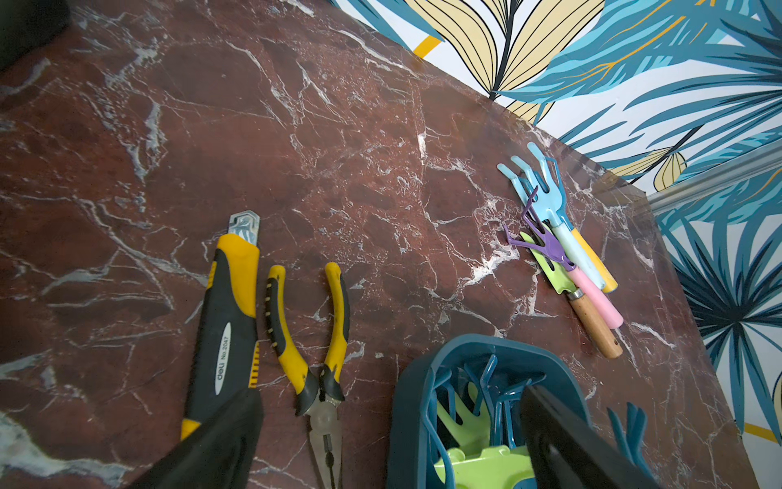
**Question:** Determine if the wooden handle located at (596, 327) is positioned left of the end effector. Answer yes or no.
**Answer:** No.

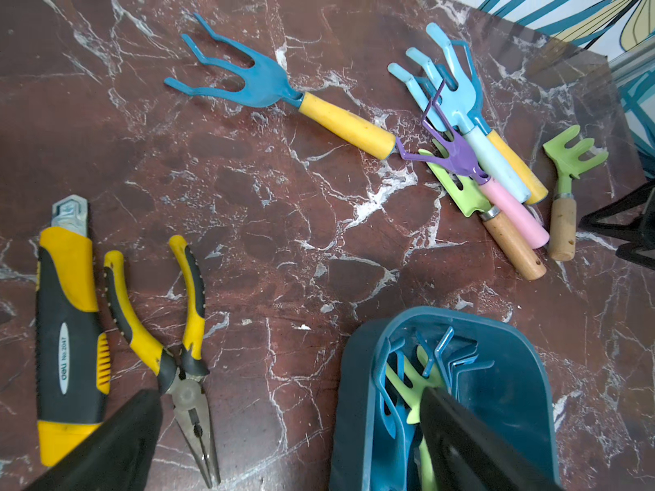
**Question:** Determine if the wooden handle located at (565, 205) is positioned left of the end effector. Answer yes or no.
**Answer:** No.

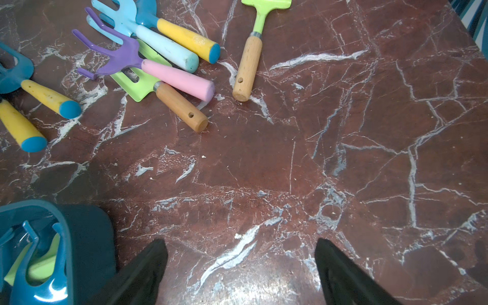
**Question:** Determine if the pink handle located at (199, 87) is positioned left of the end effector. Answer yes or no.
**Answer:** Yes.

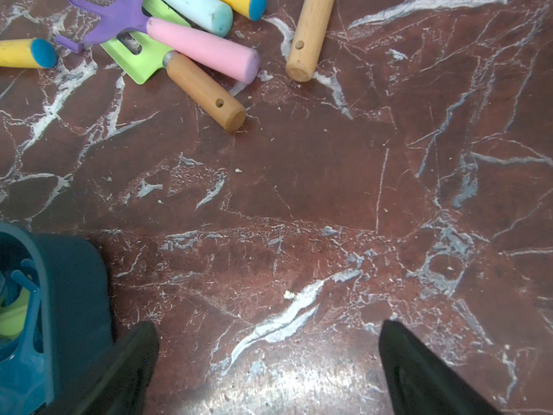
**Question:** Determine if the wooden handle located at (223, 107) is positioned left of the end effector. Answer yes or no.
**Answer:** Yes.

